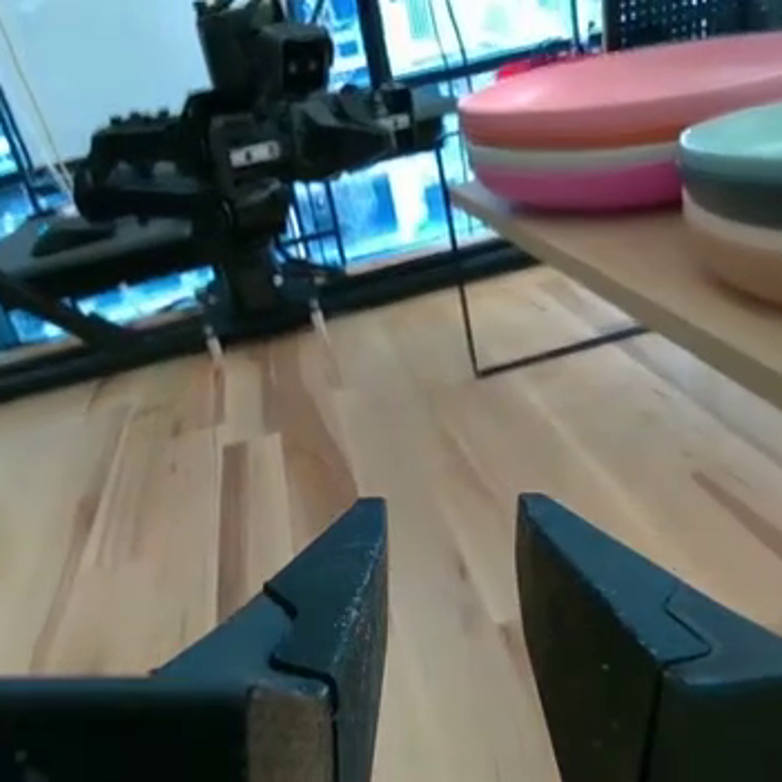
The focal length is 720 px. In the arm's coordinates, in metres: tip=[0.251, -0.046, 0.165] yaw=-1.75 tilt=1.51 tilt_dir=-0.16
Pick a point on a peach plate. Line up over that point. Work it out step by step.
Peach plate: at (673, 92)
Where the gripper would land: below the picture
Error right in the picture ≈ 0.122 m
Error up in the picture ≈ 0.243 m
Picture right, in the arm's axes = (cos(yaw), sin(yaw)) = (cos(-1.75), sin(-1.75)) = (-0.178, -0.984)
Picture up, in the arm's axes = (-sin(yaw), cos(yaw)) = (0.984, -0.178)
Move = error right × picture right + error up × picture up = 0.122 × (-0.178, -0.984) + 0.243 × (0.984, -0.178) = (0.217, -0.163) m
Target = tip + move = (0.251, -0.046) + (0.217, -0.163) = (0.468, -0.209) m
Length of the move = √(0.217² + (-0.163)²) = 0.271 m
Lined up already (within 0.02 m)? 0.271 ≥ 0.02, so no
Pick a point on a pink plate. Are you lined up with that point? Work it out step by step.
Pink plate: at (620, 188)
Where the gripper would land: below the picture
Error right in the picture ≈ 0.100 m
Error up in the picture ≈ 0.251 m
Picture right, in the arm's axes = (cos(yaw), sin(yaw)) = (cos(-1.75), sin(-1.75)) = (-0.178, -0.984)
Picture up, in the arm's axes = (-sin(yaw), cos(yaw)) = (0.984, -0.178)
Move = error right × picture right + error up × picture up = 0.100 × (-0.178, -0.984) + 0.251 × (0.984, -0.178) = (0.229, -0.143) m
Target = tip + move = (0.251, -0.046) + (0.229, -0.143) = (0.480, -0.189) m
Length of the move = √(0.229² + (-0.143)²) = 0.270 m
Lined up (within 0.02 m)? 0.270 ≥ 0.02, so no
